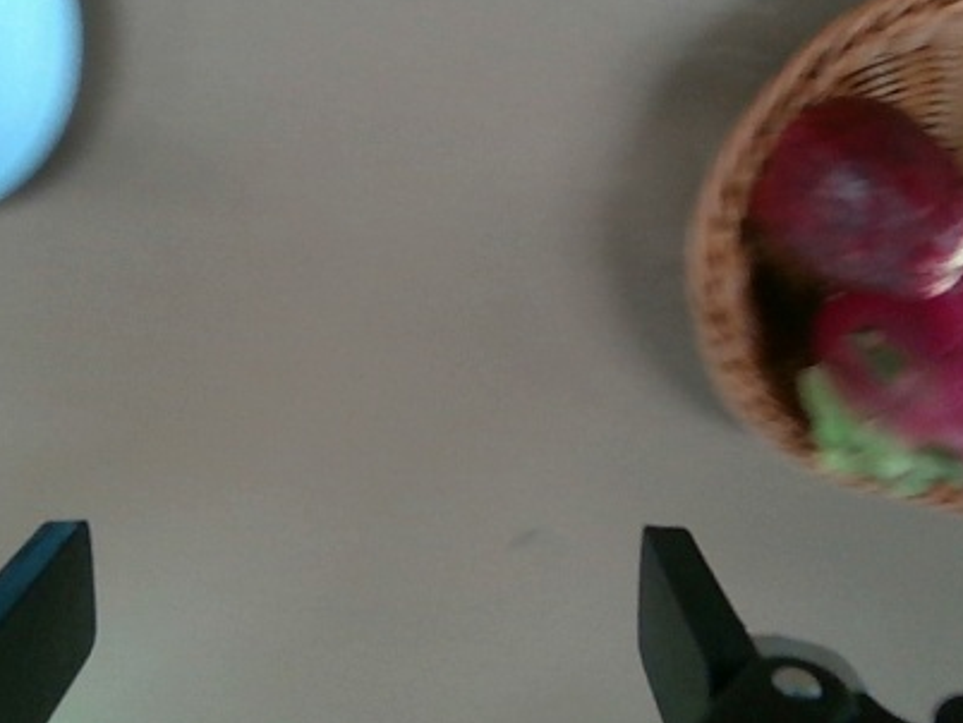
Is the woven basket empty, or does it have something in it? The basket has something in it.
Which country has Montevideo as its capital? Montevideo is the capital of Uruguay.
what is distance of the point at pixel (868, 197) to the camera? That's 33.3cm.
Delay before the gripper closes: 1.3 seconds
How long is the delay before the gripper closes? The delay before the gripper closes is 1.3 seconds.
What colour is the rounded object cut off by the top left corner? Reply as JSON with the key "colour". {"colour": "light blue"}
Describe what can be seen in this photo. A plain greyish surface is seen from above, with a woven basket holding dark red and pink produce-like items and something green on the right. Part of a smooth, light blue rounded object shows in the top left corner. Two dark gripper fingers reach in from the bottom edge.
